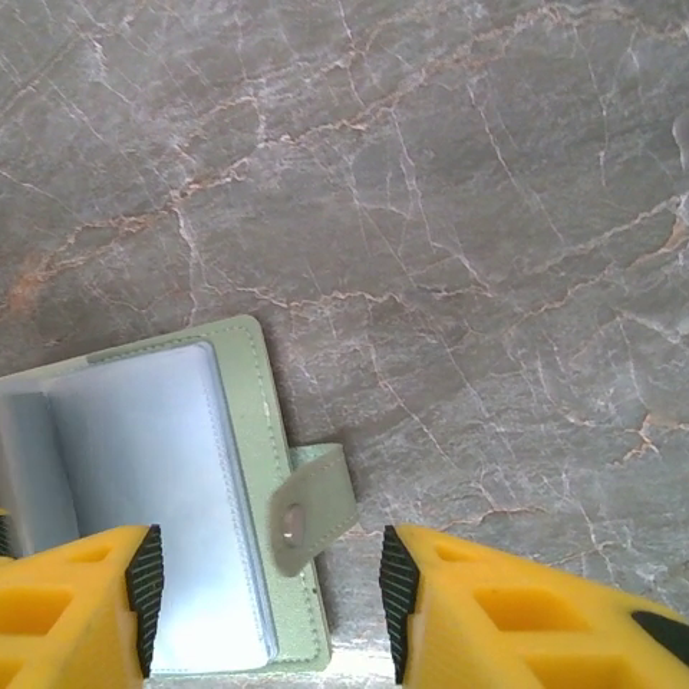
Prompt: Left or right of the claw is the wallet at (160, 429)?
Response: left

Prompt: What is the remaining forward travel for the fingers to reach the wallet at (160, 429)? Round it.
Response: roughly 3 inches

